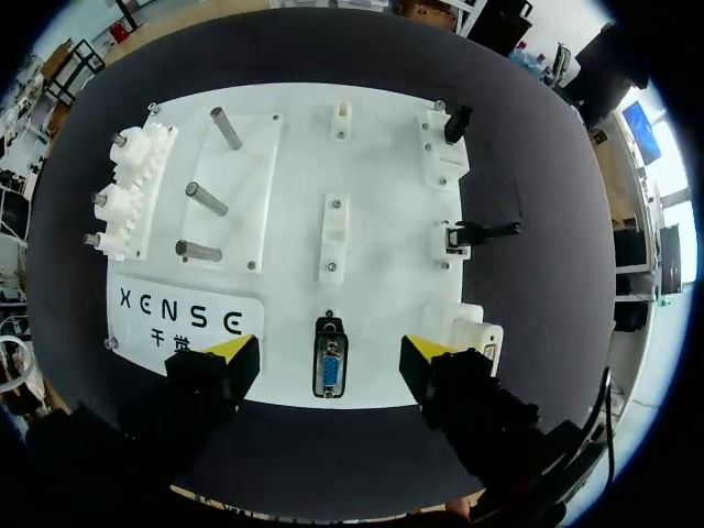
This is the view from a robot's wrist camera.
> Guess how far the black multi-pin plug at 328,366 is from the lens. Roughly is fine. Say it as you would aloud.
Ten centimetres.
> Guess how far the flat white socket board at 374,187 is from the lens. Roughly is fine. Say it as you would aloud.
Fifteen centimetres.
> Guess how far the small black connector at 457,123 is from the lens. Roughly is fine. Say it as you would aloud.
Twelve centimetres.
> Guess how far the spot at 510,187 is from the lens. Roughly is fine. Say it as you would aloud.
Seventeen centimetres.
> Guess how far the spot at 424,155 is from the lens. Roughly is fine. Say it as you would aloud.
Fifteen centimetres.
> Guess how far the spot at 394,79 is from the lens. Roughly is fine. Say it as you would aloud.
Seventeen centimetres.
